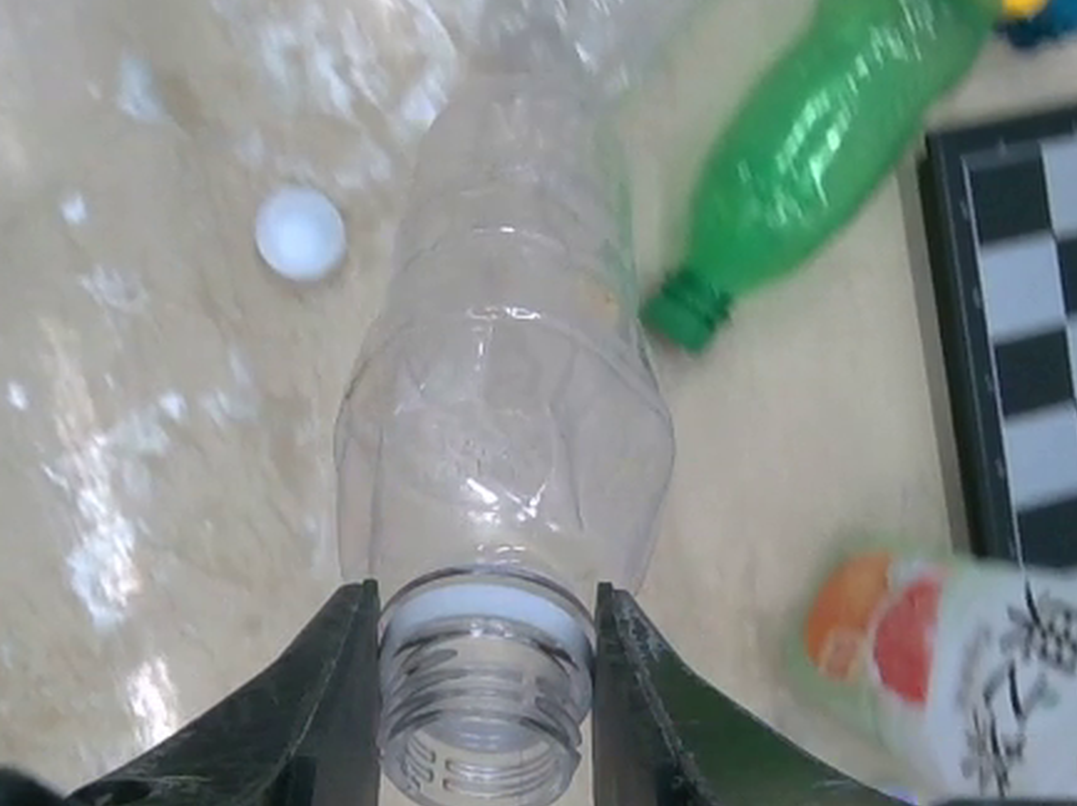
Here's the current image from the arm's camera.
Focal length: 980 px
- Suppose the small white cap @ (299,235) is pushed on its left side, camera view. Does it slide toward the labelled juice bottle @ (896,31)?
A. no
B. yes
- B
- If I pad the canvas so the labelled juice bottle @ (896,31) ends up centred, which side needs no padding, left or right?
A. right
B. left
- B
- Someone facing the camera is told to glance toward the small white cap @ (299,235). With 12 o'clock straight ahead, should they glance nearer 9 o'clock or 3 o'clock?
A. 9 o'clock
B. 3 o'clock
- B
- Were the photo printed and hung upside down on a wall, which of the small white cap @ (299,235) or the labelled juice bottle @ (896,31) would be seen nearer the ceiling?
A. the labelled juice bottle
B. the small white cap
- B
